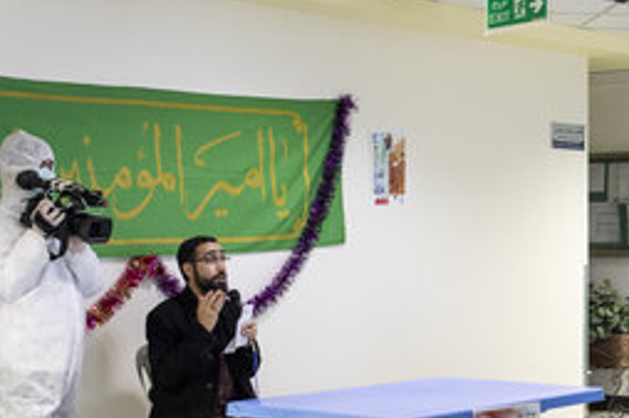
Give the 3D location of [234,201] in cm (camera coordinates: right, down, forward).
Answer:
(-39, -3, 702)

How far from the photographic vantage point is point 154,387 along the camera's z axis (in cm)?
590

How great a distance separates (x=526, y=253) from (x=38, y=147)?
403 cm

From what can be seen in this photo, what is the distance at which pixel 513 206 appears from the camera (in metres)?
8.62

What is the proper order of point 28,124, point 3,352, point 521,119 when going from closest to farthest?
point 3,352 → point 28,124 → point 521,119

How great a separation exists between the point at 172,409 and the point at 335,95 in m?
2.33

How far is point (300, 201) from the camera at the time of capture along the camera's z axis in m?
7.32

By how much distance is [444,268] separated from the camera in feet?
26.7

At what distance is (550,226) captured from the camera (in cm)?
890

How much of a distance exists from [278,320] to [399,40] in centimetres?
179

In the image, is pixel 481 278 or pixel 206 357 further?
pixel 481 278

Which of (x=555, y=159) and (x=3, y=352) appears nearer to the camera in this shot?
(x=3, y=352)

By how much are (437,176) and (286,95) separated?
4.04 ft

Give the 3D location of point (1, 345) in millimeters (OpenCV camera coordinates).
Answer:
(-1152, 509, 5297)

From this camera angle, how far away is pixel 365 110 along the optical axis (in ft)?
25.2

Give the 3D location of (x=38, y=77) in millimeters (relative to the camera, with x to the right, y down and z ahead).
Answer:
(-1191, -564, 6310)

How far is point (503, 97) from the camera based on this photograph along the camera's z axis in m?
8.55

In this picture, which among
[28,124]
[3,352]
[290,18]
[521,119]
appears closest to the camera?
[3,352]

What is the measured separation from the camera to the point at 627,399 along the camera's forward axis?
34.8 feet

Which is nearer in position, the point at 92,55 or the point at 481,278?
the point at 92,55

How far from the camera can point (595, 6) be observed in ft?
25.4

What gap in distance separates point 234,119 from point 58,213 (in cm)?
183

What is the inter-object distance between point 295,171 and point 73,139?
4.36 feet
